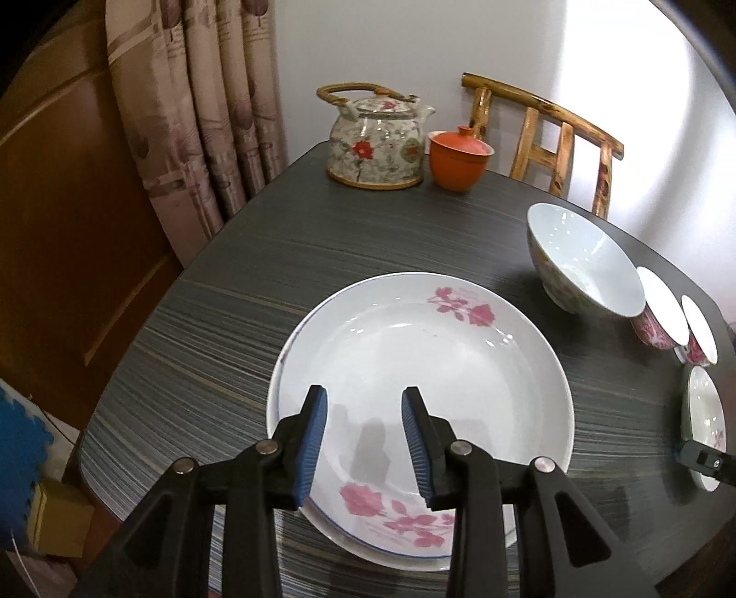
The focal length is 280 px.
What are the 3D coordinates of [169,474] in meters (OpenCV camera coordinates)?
(-0.055, 0.045, 0.057)

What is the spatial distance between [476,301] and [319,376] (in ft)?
0.39

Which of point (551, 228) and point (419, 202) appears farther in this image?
point (419, 202)

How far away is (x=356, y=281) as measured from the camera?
0.775ft

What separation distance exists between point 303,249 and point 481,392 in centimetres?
19.7

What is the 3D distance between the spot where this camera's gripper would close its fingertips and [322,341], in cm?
5.1

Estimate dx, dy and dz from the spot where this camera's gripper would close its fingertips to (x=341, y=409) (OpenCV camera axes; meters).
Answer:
(-0.013, 0.019, 0.029)

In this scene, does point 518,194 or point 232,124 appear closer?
point 518,194

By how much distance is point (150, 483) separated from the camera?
4.90 inches

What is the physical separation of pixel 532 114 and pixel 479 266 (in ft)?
1.54

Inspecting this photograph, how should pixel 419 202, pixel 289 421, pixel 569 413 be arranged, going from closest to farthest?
1. pixel 289 421
2. pixel 569 413
3. pixel 419 202

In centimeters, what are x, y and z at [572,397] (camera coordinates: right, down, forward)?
(17.0, 6.5, 17.6)

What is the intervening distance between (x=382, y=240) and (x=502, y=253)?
0.13 m

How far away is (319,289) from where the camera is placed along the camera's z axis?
22.9 centimetres

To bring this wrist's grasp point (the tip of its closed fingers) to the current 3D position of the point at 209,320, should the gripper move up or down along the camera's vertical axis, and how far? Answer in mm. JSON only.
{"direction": "up", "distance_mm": 32}

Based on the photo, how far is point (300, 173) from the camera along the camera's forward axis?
0.36 metres

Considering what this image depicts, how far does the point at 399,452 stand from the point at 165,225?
2.571 ft

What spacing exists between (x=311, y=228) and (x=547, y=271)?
227mm

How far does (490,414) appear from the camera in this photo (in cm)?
16.4

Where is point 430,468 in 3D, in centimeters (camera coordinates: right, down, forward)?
(1.9, 4.3, 7.0)

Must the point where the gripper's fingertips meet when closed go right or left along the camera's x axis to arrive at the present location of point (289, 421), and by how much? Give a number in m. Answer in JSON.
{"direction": "left", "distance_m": 0.025}

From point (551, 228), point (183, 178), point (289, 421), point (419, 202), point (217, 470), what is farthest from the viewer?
point (183, 178)

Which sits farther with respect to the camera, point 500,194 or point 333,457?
point 500,194

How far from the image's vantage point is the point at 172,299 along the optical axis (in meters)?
0.22

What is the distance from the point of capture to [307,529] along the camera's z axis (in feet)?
0.41

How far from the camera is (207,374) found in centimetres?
17.9

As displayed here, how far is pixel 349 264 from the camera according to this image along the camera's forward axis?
0.813 feet
